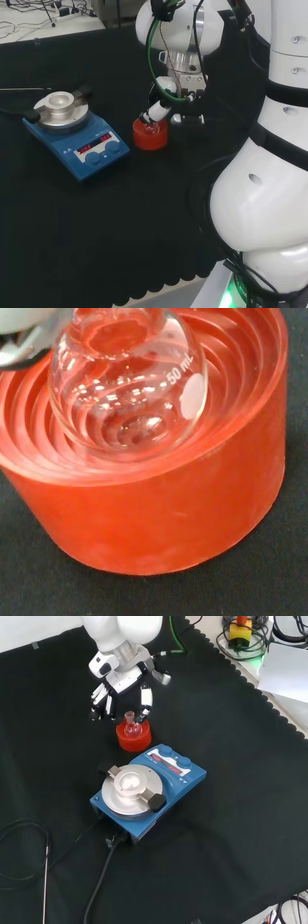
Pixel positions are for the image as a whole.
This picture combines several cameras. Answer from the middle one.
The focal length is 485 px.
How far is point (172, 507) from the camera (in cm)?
13.0
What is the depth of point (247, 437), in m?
0.124
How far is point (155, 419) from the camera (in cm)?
14.8
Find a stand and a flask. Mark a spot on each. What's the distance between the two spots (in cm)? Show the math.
Stand: pixel (160, 515), depth: about 13.2 cm
Flask: pixel (128, 396), depth: about 14.5 cm
Difference across the image: about 3.6 cm
Depth difference = 14.5 - 13.2 = 1.3 cm
Straight-line distance = sqrt(difference across the image^2 + depth difference^2) = sqrt(3.6^2 + 1.3^2) = 3.8 cm
